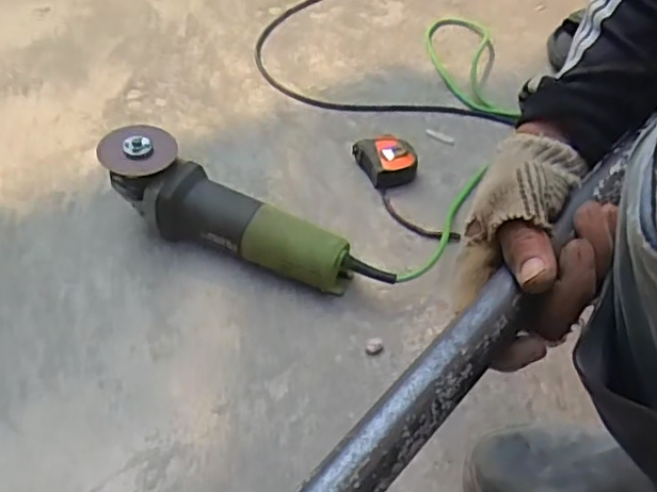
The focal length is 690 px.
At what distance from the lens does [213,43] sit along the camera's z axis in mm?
1020

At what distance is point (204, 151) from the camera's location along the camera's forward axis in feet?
2.879

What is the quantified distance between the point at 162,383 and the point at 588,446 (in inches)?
15.33

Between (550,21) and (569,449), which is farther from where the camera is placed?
(550,21)

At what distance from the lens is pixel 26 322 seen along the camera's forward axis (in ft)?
2.388

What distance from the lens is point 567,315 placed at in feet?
1.210

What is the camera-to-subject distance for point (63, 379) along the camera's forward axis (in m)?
0.669

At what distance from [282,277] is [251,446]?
18.9cm

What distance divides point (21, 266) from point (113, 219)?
10.6 centimetres

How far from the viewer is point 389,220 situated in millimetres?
808

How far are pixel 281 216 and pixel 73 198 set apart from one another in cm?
26.0

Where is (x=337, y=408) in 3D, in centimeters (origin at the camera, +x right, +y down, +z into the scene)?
(0.9, 14.9, 63.4)

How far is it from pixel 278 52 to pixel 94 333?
492 millimetres

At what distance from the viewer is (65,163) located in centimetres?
86.0

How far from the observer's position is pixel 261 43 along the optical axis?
1.014 m

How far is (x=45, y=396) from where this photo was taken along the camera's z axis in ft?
2.153

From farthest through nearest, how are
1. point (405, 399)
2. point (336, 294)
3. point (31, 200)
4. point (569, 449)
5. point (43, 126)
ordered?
point (43, 126)
point (31, 200)
point (336, 294)
point (569, 449)
point (405, 399)

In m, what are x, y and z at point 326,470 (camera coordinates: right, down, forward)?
(0.000, 0.098, 0.303)

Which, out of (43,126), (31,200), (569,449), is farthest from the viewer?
(43,126)

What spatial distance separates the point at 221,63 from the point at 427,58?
30.0 centimetres

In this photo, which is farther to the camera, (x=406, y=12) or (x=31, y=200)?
(x=406, y=12)

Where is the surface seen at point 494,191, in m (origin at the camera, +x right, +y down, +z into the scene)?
(0.092, -0.030, 0.376)

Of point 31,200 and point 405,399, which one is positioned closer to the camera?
point 405,399
